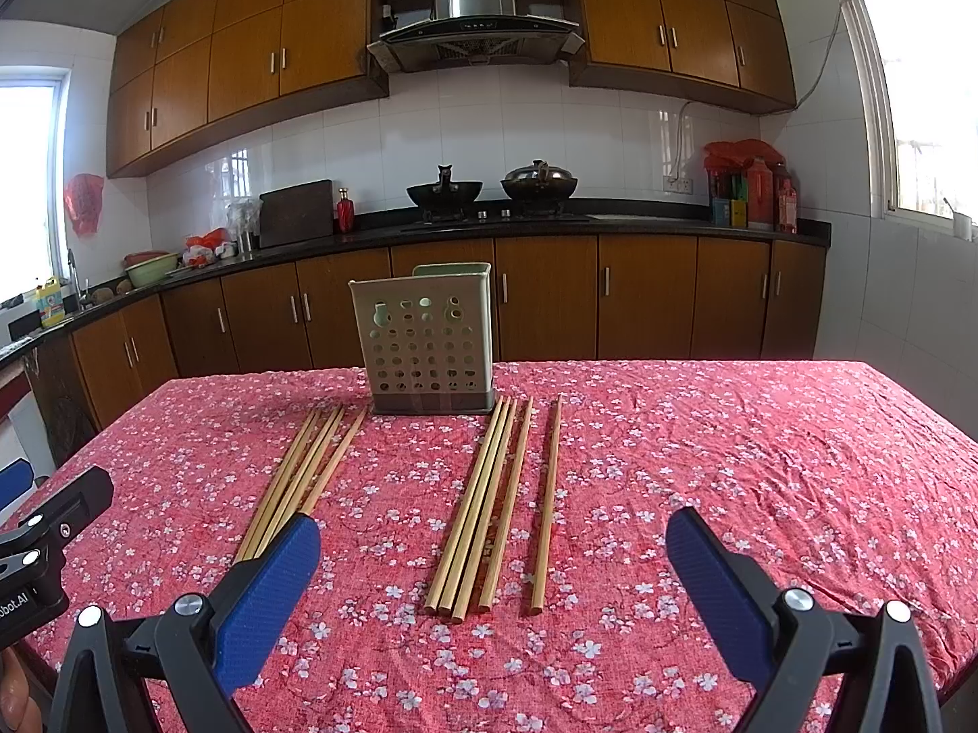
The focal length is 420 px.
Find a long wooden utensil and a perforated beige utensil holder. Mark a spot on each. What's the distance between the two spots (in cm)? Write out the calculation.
Long wooden utensil: at (553, 457), depth ≈ 33.2 cm
Perforated beige utensil holder: at (425, 326), depth ≈ 37.5 cm
Offset across the image ≈ 15.8 cm
Depth offset = 37.5 - 33.2 = 4.3 cm
Distance = √(offset across the image² + depth offset²) = √(15.8² + 4.3²) = 16.4 cm
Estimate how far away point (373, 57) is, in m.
1.248
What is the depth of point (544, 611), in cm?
20.2
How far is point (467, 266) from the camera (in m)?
0.395
